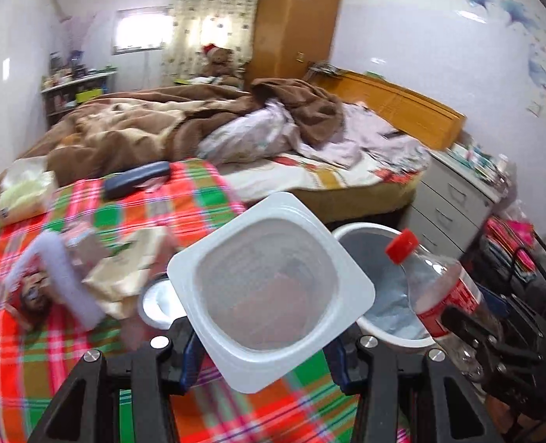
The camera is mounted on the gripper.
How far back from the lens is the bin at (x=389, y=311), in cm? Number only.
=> 40.3
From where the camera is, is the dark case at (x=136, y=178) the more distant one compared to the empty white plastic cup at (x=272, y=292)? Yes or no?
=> yes
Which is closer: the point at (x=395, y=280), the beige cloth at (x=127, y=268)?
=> beige cloth at (x=127, y=268)
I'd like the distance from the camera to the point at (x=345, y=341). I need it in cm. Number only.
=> 8.0
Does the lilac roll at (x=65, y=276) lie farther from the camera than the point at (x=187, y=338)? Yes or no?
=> yes
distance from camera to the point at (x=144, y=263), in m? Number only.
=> 0.175
